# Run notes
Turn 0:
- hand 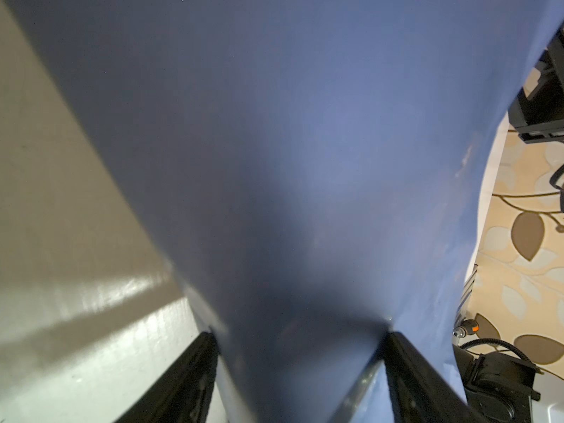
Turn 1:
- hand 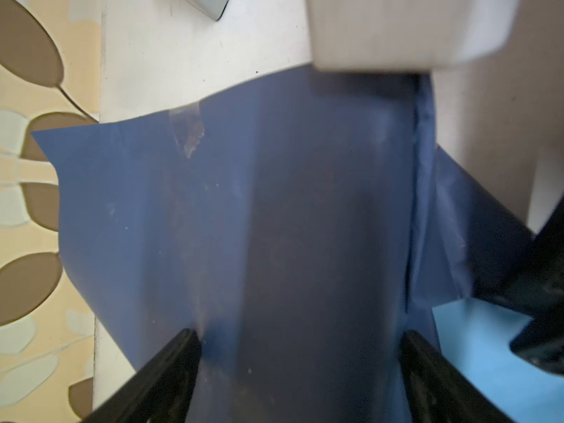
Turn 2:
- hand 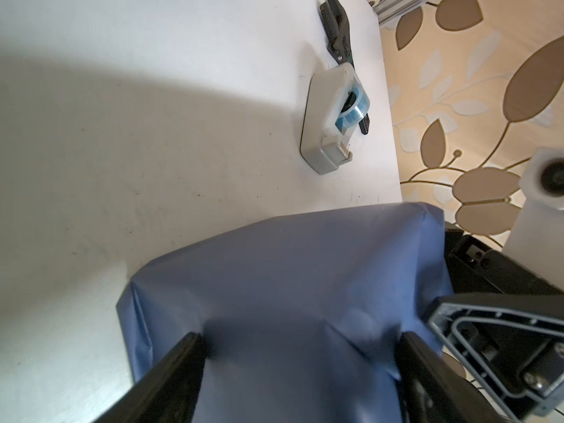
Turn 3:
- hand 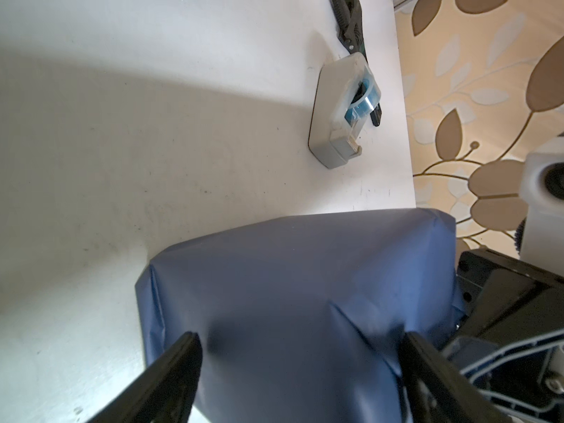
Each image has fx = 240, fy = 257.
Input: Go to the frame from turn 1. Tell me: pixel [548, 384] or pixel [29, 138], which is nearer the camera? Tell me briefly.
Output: Pixel [548, 384] is in front.
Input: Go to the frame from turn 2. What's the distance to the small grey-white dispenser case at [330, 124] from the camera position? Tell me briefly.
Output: Around 25.9 cm.
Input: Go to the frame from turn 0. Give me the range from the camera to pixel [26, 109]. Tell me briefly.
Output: The camera is 7.2 cm from pixel [26, 109].
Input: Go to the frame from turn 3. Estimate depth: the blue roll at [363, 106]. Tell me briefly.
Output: The camera is 25.4 cm from the blue roll at [363, 106].
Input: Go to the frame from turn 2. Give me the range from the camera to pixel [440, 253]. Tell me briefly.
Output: It's 13.0 cm away.
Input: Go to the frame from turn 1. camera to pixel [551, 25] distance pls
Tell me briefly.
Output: Its depth is about 8.1 cm.
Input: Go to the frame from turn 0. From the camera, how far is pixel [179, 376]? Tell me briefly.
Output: It's about 7.2 cm away.
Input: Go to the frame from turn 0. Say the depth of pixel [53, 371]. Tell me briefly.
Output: It's about 9.0 cm away.
